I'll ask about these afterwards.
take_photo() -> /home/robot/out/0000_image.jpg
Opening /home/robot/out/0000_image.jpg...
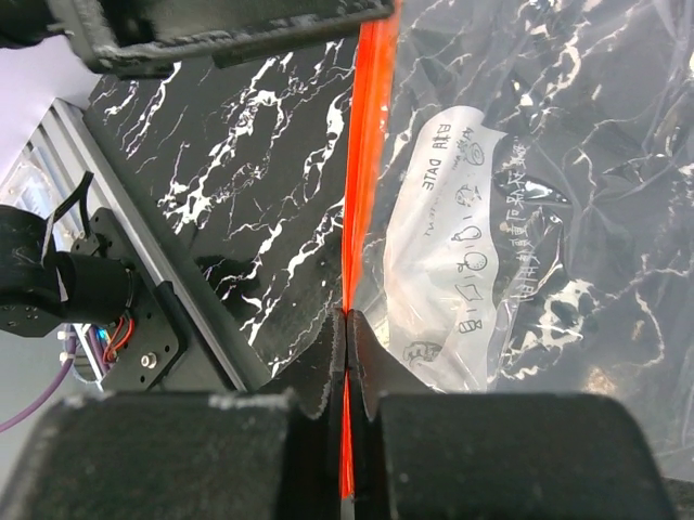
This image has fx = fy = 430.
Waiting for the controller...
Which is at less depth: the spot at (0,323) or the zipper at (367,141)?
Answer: zipper at (367,141)
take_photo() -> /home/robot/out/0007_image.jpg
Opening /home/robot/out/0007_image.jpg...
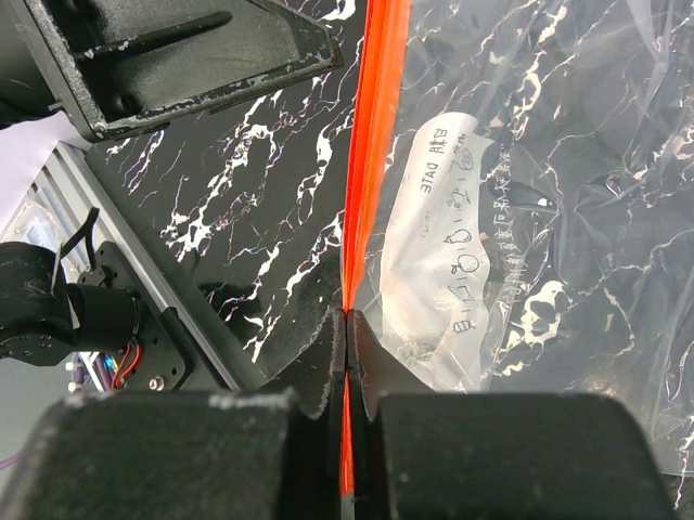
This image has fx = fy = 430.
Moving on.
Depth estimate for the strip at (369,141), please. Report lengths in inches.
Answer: 6
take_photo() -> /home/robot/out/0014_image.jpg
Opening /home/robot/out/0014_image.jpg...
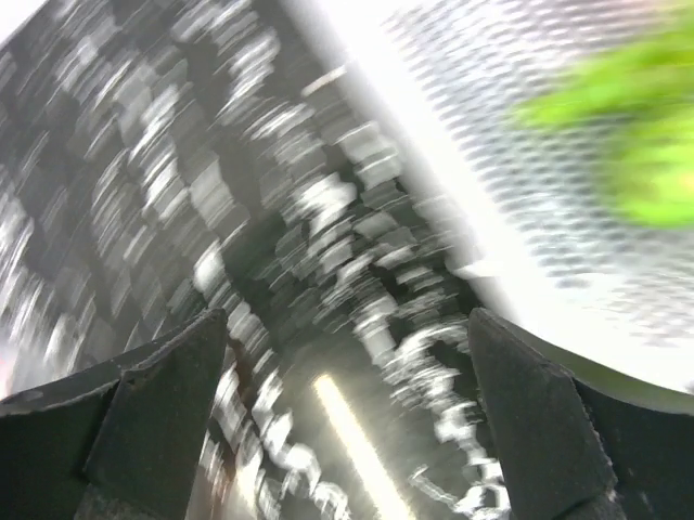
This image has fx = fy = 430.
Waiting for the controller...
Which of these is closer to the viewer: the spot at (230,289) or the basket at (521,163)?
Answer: basket at (521,163)
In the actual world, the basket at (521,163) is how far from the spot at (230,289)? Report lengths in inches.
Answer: 10
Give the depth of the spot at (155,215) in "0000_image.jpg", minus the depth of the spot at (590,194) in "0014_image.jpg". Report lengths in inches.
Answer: 5
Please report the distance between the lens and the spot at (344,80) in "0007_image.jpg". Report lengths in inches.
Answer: 14
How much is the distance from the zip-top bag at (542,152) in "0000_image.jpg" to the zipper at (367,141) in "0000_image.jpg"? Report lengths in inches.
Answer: 7
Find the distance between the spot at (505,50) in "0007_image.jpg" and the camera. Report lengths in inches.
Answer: 12
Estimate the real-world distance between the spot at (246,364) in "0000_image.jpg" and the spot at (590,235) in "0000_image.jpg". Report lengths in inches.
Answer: 10
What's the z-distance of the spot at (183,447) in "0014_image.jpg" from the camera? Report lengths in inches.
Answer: 4
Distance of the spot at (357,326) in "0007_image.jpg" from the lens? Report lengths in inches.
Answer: 5
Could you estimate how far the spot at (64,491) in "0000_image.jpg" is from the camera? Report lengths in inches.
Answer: 1
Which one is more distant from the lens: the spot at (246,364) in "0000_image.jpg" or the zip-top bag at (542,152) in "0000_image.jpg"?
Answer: spot at (246,364) in "0000_image.jpg"
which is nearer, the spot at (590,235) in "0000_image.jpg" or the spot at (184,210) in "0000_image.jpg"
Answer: spot at (590,235) in "0000_image.jpg"
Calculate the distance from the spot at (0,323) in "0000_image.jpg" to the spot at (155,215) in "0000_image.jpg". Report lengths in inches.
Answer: 6
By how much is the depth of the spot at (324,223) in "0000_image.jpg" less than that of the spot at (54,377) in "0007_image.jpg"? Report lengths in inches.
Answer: 6
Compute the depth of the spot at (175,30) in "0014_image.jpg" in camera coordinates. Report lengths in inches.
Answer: 16
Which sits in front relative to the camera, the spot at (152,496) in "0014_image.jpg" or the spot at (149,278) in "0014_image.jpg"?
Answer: spot at (152,496) in "0014_image.jpg"
